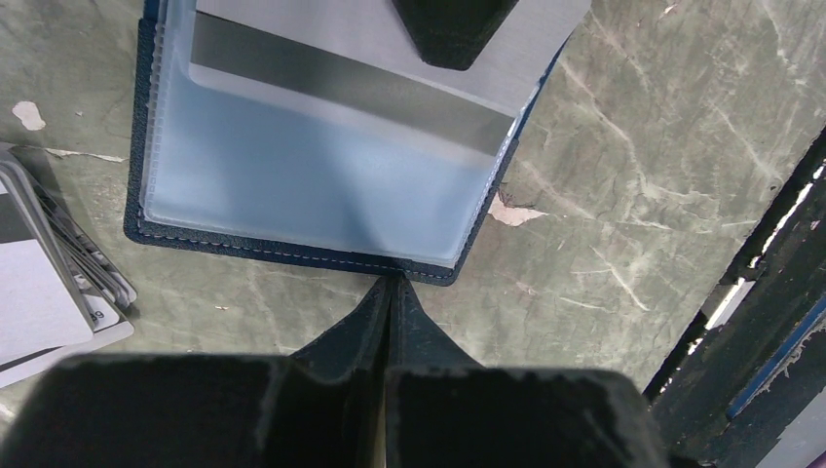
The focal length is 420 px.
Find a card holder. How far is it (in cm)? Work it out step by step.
Position in the image: (284, 175)
Edges: (135, 115), (498, 183)
Apparent size = √((498 - 135)² + (183 - 115)²) = 369 px
True size ≈ 10.2 cm
Depth = focal length × true size / apparent size = 420 × 10.2 / 369 = 11.6 cm
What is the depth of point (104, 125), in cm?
10.8
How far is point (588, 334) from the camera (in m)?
0.190
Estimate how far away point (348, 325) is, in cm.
9.6
